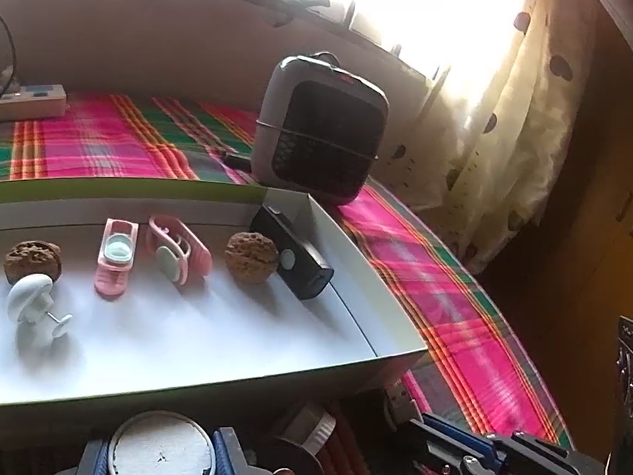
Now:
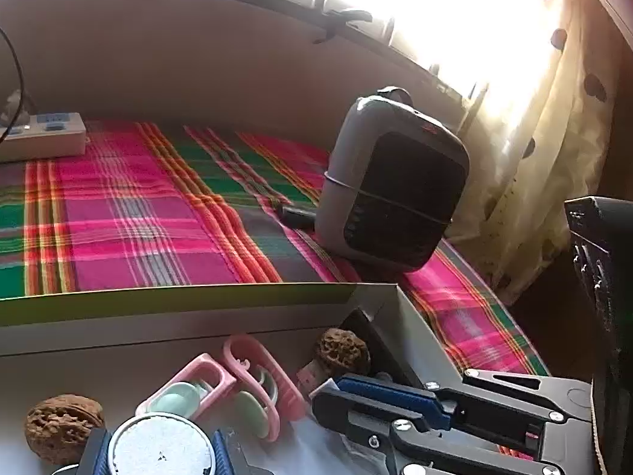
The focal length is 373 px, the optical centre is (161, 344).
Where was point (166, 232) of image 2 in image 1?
[122, 164]
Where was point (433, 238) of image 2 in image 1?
[358, 171]
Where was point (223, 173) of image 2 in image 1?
[180, 131]
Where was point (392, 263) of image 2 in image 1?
[320, 192]
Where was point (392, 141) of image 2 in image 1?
[309, 88]
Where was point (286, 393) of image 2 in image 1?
[198, 251]
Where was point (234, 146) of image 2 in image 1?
[196, 113]
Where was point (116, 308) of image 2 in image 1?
[71, 191]
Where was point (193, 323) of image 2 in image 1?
[129, 208]
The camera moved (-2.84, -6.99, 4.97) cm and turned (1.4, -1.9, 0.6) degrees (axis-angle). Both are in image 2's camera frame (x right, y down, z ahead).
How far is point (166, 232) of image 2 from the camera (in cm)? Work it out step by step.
Match in image 1: (122, 164)
Lens distortion: too large to triangulate
Depth by eye ≈ 24.6 cm
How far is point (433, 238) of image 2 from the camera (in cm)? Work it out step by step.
Match in image 1: (358, 171)
Lens distortion: too large to triangulate
Depth by eye ≈ 23.2 cm
